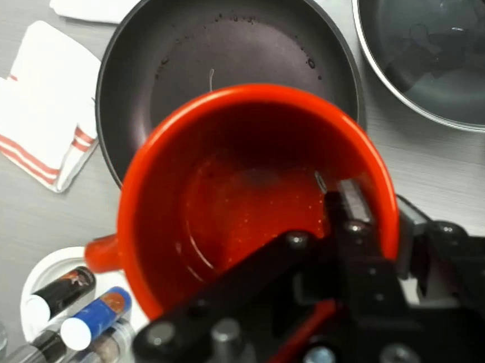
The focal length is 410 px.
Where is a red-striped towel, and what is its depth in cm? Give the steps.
Position in the image: (35, 118)
Opposite edges: (11, 161), (88, 50)
Apparent size = sqrt((88 - 11)^2 + (161 - 50)^2) = 135 px
Physical size ≈ 19.2 cm
Depth = focal length * physical size / apparent size = 410 * 19.2 / 135 = 58.3 cm
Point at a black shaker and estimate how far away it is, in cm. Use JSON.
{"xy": [64, 291], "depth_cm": 51.7}
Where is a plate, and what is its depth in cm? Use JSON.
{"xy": [54, 261], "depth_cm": 57.3}
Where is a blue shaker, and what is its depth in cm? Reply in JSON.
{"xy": [97, 315], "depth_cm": 48.7}
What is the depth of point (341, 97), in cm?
45.9
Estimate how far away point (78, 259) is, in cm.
57.6
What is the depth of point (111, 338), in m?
0.519
